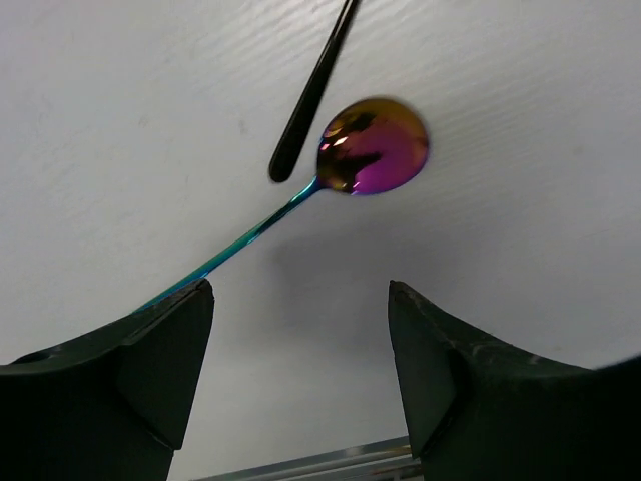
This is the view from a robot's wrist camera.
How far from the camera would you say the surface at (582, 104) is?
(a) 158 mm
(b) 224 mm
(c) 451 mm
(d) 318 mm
(a) 158 mm
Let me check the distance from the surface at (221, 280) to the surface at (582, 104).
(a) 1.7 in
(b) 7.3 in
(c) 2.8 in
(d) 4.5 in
(b) 7.3 in
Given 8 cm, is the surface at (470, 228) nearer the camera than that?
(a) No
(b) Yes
(a) No
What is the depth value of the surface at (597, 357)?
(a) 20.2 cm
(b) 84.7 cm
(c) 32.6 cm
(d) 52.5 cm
(a) 20.2 cm
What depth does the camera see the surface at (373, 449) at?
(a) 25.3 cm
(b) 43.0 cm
(a) 25.3 cm
